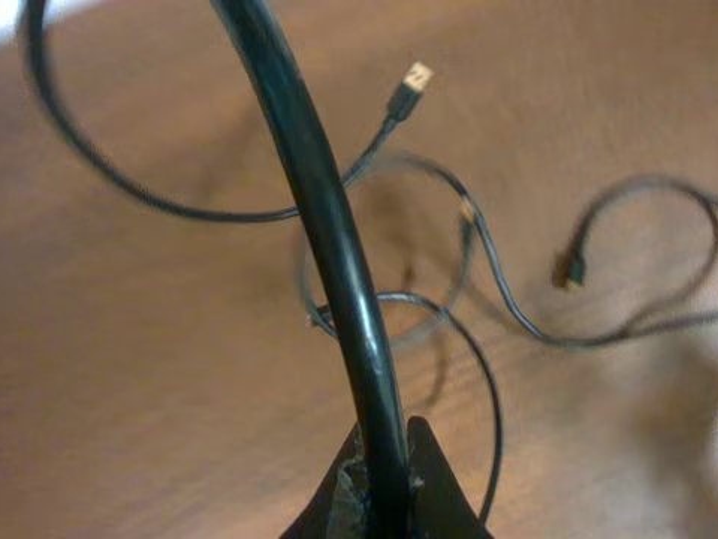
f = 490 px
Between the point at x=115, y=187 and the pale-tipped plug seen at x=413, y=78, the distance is 25.4 cm.
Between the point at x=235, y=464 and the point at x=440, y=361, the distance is 17.6 cm.
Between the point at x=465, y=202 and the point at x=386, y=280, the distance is 8.9 cm.
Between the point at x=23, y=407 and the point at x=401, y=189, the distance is 33.9 cm.
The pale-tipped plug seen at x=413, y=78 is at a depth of 39.3 cm.
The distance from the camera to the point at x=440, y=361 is 37.5 cm.
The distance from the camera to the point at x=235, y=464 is 38.0 cm.
